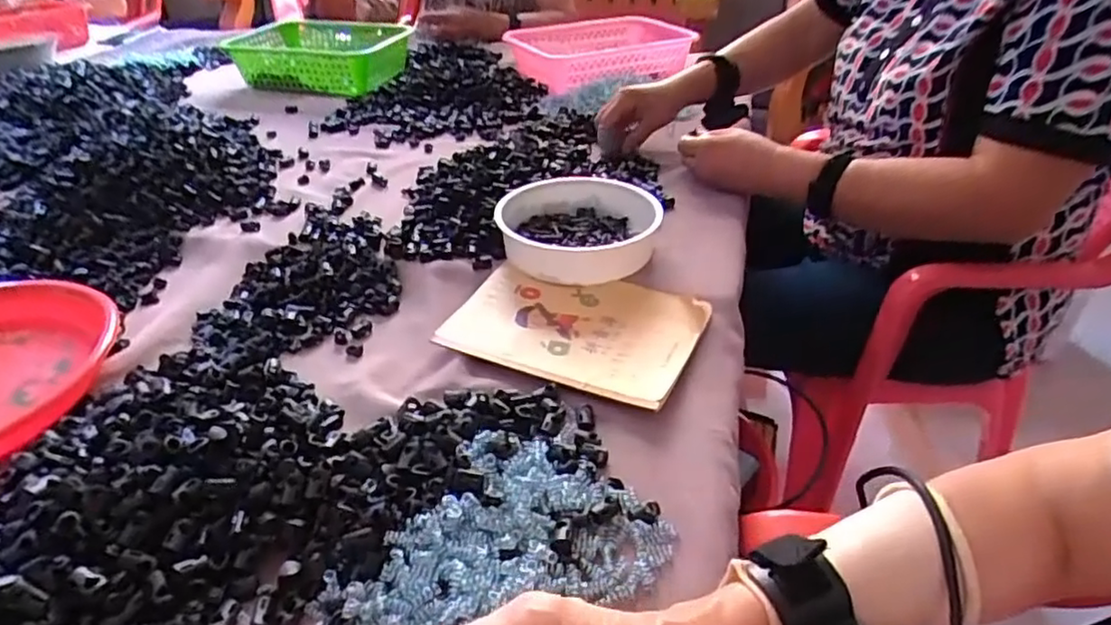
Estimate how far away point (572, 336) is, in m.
0.57
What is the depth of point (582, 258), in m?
0.64
